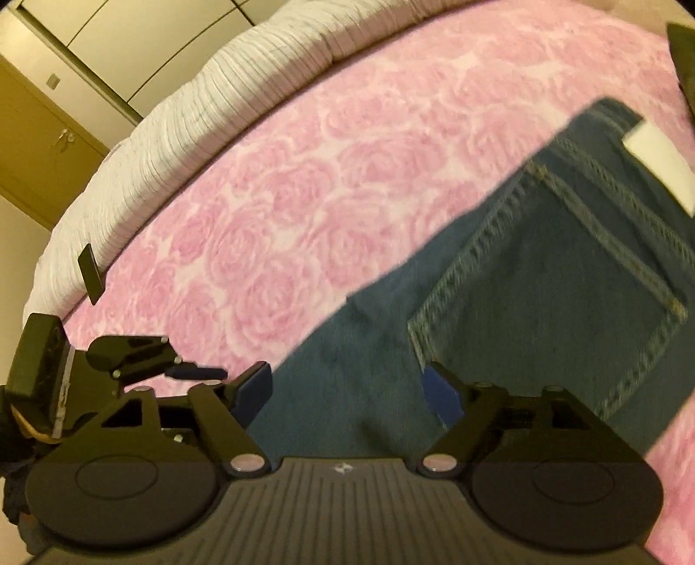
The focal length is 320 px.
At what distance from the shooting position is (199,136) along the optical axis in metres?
0.569

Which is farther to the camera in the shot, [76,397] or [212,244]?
[212,244]

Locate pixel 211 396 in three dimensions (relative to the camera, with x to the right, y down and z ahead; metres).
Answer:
(-0.038, 0.028, 0.086)

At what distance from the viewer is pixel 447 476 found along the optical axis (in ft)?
0.180

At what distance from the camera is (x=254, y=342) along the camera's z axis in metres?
0.335

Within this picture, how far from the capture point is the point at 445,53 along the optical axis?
40.7 cm

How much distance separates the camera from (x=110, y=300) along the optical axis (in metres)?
0.607

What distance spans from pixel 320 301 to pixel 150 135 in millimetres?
687

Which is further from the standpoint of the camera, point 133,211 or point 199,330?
point 133,211

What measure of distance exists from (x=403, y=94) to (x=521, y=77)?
17.8 cm

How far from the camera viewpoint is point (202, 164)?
2.014 feet

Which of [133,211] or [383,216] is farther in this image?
[133,211]

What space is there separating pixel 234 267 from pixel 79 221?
0.741 metres

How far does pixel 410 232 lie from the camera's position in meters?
0.297

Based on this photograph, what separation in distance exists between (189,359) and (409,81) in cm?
51.0

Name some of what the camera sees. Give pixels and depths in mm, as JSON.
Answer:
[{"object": "pale quilt", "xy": [243, 82], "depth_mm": 531}]

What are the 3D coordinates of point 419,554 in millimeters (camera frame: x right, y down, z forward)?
(11, 37, 35)

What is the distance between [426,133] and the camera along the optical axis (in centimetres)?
34.5
